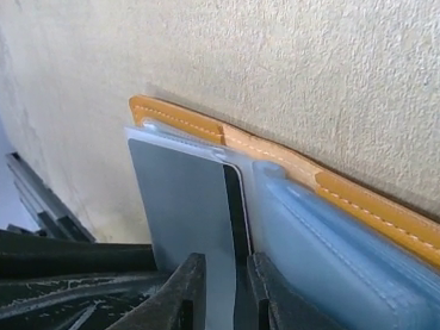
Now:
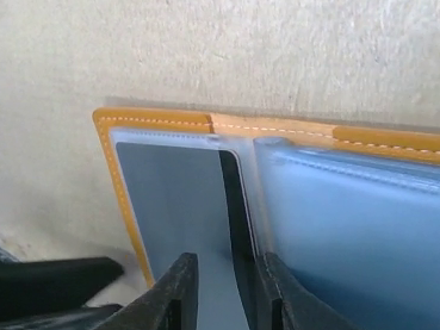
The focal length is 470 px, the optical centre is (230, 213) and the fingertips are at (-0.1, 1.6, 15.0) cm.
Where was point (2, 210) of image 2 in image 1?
[91, 197]
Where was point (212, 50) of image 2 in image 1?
[257, 61]
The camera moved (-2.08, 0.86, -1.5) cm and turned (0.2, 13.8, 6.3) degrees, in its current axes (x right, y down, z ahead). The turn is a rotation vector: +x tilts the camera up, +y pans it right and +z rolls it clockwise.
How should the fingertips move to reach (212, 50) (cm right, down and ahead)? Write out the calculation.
In image 1: (257, 61)
Lens distortion: small
Corrected for the turn = (257, 61) rotated by (-0.2, -13.8, -6.3) degrees = (126, 64)
Disparity in x = 126 - 212 = -86 px
Pixels from centre = 126 - 230 = -104 px
Depth = (focal length * move right - pixels from centre * move ahead) / disparity = (470 * (-2.08) - (-104) * (-1.5)) / (-86) = (-977.6 - 156) / (-86) = -1133.6 / (-86) = 13.2 cm
Right of the camera = (x - centre x) * depth / focal length = (212 - 230) * 13.2 / 470 = -0.5 cm
Down from the camera = (y - centre y) * depth / focal length = (50 - 213) * 13.2 / 470 = -4.6 cm
Offset = (right, down, depth) - fingertips = (-0.5, -4.6, 13.2) - (-0.1, 1.6, 15.0) = (-0.4, -6.2, -1.8) cm
Between the fingers? no
